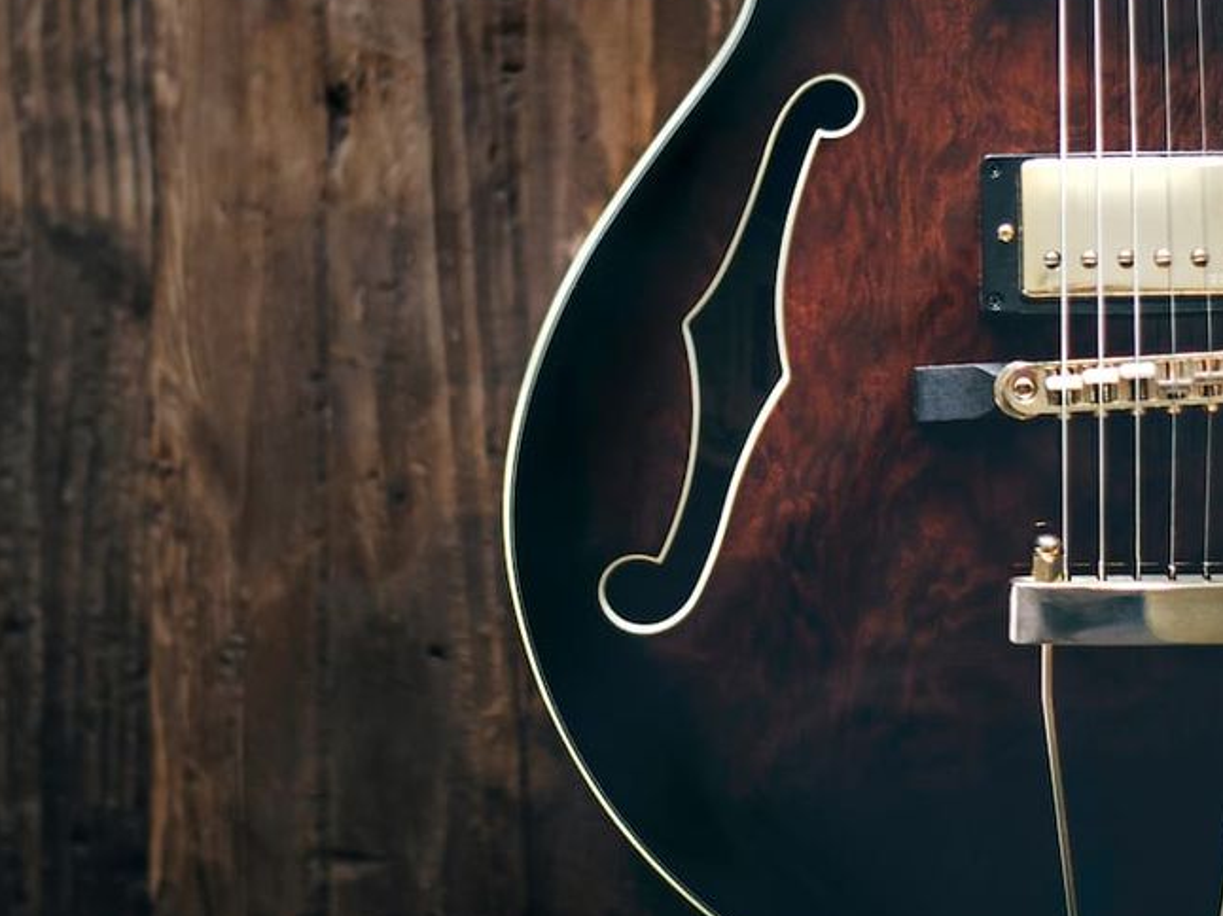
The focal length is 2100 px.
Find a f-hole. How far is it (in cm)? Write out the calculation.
Position in the image: (733, 366)
Opposite edges: (646, 634), (828, 76)
Span in pixels = √((828 − 646)² + (634 − 76)²) = 587 px
Actual span ≈ 16.4 cm
Depth = focal length × actual span / span in pixels = 2100 × 16.4 / 587 = 58.7 cm
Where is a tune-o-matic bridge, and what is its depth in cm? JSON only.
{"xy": [1108, 387], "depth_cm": 58.3}
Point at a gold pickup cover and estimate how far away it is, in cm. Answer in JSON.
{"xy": [1142, 226], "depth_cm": 58.8}
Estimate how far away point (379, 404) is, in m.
0.71
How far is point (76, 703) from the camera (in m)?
0.72
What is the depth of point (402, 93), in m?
0.71
